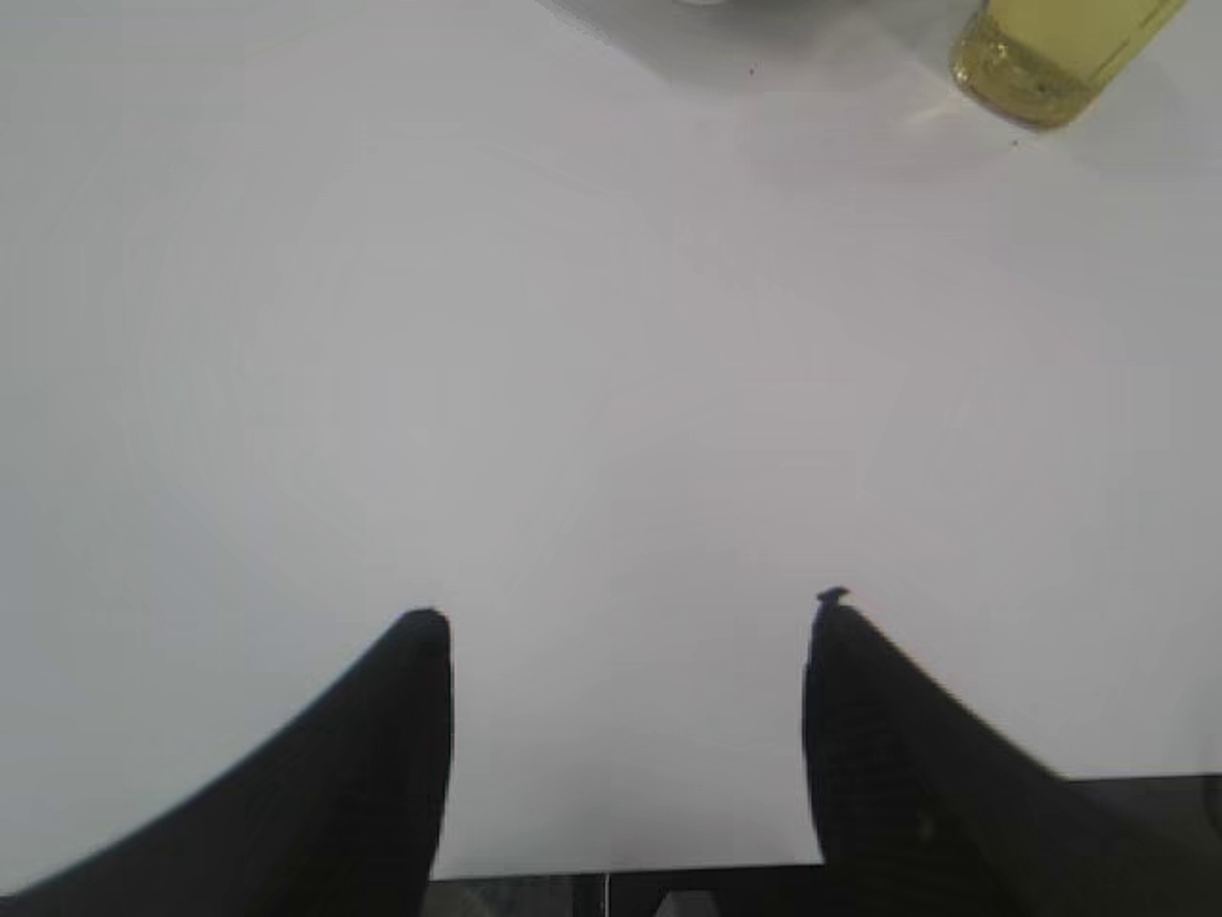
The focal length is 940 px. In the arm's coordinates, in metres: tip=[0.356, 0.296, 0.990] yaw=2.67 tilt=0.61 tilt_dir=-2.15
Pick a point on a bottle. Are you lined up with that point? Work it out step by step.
Bottle: at (1037, 58)
Going straight down, the gripper lands at: (572, 662)
Error right in the image ≈ 0.181 m
Error up in the image ≈ 0.236 m
Image right, in the arm's axes = (cos(yaw), sin(yaw)) = (cos(2.67), sin(2.67)) = (-0.891, 0.454)
Image up, in the arm's axes = (-sin(yaw), cos(yaw)) = (-0.454, -0.891)
Move = error right × image right + error up × image up = 0.181 × (-0.891, 0.454) + 0.236 × (-0.454, -0.891) = (-0.268, -0.128) m
Target = tip + move = (0.356, 0.296) + (-0.268, -0.128) = (0.088, 0.168) m
Length of the move = √((-0.268)² + (-0.128)²) = 0.297 m
Lined up (within 0.02 m)? 0.297 ≥ 0.02, so no
